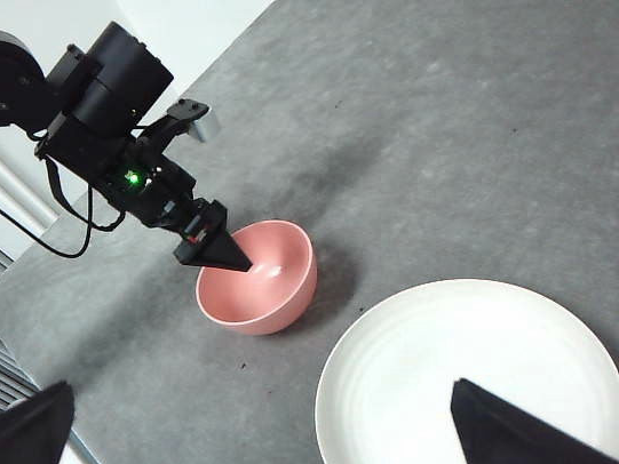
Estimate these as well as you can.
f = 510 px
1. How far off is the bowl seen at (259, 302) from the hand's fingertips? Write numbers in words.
fifteen inches
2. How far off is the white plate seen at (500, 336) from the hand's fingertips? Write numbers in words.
thirteen inches
